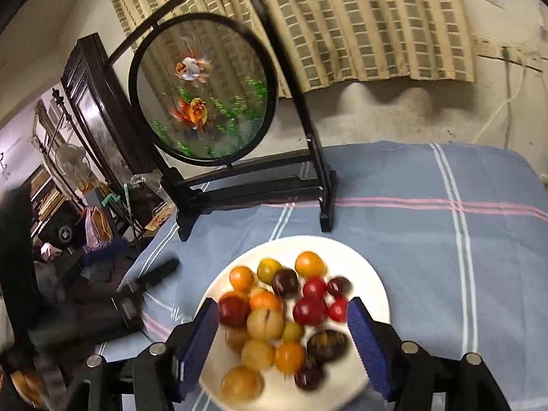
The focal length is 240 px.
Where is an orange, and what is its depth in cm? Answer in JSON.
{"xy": [241, 277], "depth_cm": 32.2}
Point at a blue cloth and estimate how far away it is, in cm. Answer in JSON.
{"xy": [460, 232], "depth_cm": 26.4}
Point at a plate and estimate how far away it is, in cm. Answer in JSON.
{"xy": [282, 405], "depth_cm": 21.3}
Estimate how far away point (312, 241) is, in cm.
33.3
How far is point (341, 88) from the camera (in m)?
0.78
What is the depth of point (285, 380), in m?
0.24
